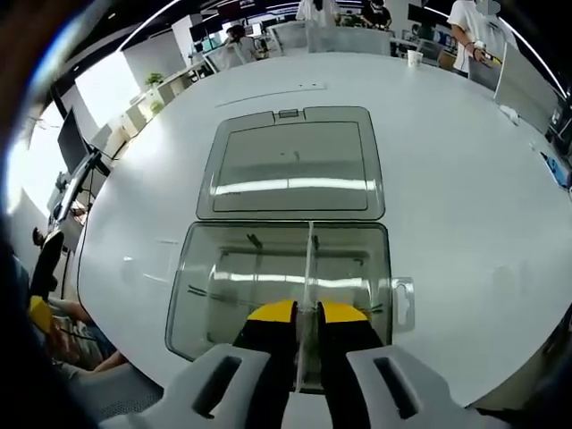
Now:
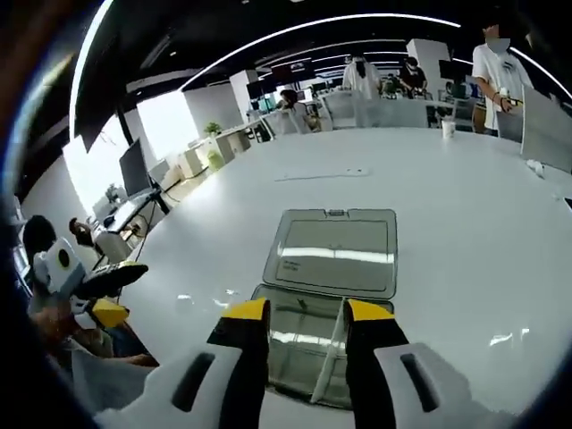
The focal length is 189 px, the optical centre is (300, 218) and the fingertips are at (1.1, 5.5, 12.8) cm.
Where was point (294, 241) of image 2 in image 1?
[234, 159]
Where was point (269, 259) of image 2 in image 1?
[203, 187]
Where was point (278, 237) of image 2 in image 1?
[213, 156]
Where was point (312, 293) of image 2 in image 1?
[265, 222]
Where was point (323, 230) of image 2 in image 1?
[272, 137]
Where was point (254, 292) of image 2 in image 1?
[187, 233]
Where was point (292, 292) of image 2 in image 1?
[238, 226]
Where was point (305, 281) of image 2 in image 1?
[253, 209]
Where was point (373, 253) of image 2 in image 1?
[343, 161]
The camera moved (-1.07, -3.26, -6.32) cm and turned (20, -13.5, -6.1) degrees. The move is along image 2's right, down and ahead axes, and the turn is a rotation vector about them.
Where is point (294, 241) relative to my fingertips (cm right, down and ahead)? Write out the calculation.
Same point in image 1: (234, 159)
Lens distortion: too large to triangulate
Estimated depth ≈ 26.3 cm
Right of the camera = (x - centre x) × depth / focal length = (294 - 300) × 26.3 / 189 = -0.8 cm
Down from the camera = (y - centre y) × depth / focal length = (241 - 218) × 26.3 / 189 = 3.2 cm
From the fingertips = (right, down, depth) - fingertips = (-0.8, 3.2, 26.3) - (1.1, 5.5, 12.8) = (-1.9, -2.3, 13.5) cm
Between the fingers? no
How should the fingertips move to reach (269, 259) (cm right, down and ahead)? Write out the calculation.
Same point in image 1: (203, 187)
Lens distortion: too large to triangulate
Estimated depth ≈ 25.6 cm
Right of the camera ≈ -4.3 cm
Down from the camera ≈ 5.7 cm
From the fingertips = (right, down, depth) - fingertips = (-4.3, 5.7, 25.6) - (1.1, 5.5, 12.8) = (-5.4, 0.2, 12.8) cm
Between the fingers? no
